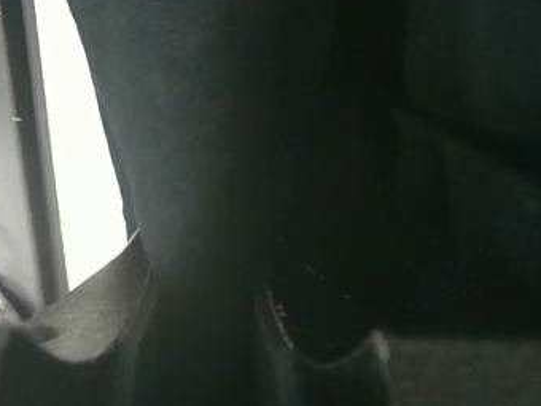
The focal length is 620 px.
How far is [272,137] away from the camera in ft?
0.32

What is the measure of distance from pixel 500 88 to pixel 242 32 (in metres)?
0.04

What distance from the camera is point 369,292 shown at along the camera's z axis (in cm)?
12.2

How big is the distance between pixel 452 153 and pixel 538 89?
0.66 inches

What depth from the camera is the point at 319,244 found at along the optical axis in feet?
0.41

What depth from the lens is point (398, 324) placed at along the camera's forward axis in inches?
4.65

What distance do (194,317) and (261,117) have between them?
1.40 inches

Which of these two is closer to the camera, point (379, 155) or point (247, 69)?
point (247, 69)

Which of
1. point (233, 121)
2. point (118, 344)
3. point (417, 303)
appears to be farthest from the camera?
point (417, 303)

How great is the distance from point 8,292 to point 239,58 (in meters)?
0.32

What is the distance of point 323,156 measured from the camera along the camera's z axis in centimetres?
11.7

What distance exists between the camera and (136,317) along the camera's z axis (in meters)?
0.08

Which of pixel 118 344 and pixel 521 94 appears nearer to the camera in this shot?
pixel 118 344

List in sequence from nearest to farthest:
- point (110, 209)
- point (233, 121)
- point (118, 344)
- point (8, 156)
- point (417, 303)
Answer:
point (118, 344), point (233, 121), point (417, 303), point (110, 209), point (8, 156)

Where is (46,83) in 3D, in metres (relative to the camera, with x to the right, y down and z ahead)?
(-0.087, -0.047, 0.233)

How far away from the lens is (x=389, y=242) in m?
0.12

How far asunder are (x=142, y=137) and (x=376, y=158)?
4.2cm

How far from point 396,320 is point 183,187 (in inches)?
1.94

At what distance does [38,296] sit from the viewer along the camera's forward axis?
12.60 inches

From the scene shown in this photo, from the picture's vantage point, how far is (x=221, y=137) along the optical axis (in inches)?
3.61

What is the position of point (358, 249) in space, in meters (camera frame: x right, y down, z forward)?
(0.016, 0.008, 0.121)

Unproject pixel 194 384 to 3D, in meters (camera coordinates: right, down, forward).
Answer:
(-0.013, 0.030, 0.107)

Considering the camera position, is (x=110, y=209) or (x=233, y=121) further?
(x=110, y=209)
